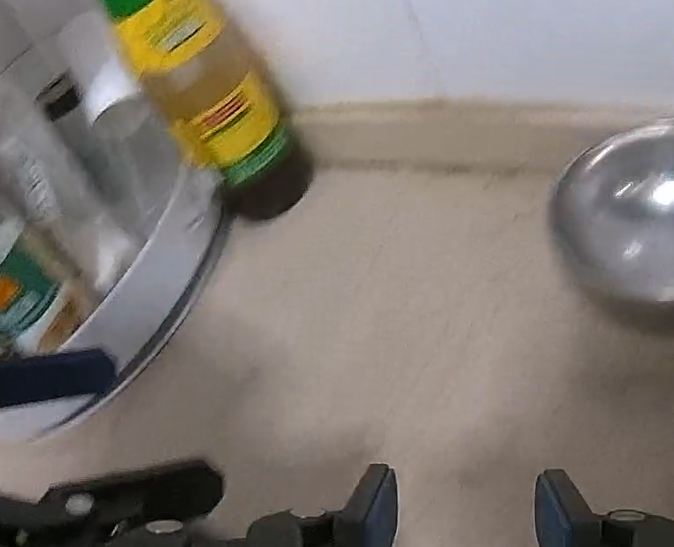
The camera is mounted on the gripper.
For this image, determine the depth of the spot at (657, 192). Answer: Depth: 294 millimeters.
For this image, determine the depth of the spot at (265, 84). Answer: Depth: 486 millimeters.
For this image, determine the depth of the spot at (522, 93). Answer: Depth: 368 millimeters.
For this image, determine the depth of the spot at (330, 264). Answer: Depth: 415 millimeters.
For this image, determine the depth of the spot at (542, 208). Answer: Depth: 368 millimeters.
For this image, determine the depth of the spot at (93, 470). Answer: Depth: 388 millimeters.
